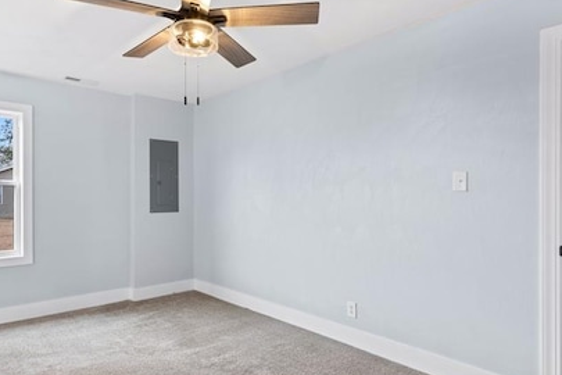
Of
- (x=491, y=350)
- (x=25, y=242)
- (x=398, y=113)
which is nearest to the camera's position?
(x=491, y=350)

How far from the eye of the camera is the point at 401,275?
3174 millimetres

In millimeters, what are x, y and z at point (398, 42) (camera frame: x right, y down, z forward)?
(869, -1093, 3229)

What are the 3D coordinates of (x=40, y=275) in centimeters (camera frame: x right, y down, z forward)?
(-251, 92, 393)

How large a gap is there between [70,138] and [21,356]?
7.46ft

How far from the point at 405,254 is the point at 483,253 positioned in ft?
1.76

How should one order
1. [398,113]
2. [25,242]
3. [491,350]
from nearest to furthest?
[491,350] → [398,113] → [25,242]

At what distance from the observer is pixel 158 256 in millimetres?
4860

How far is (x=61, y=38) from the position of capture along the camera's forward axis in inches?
118

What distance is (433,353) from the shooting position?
2.98 meters

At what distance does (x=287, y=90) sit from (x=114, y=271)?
282 centimetres

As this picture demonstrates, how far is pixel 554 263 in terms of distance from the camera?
8.15ft

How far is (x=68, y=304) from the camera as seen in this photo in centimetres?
412

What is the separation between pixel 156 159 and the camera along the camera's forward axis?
487 centimetres

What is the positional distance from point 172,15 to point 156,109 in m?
3.07

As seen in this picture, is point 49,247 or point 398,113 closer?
point 398,113

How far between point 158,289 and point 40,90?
2616 millimetres

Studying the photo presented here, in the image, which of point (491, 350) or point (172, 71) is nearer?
point (491, 350)

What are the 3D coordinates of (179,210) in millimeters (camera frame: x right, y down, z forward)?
(-1322, 297, 5101)

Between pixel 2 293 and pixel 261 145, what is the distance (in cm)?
303

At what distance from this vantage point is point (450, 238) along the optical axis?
292 cm

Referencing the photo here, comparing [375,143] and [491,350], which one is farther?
[375,143]

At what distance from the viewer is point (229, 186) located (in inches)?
188
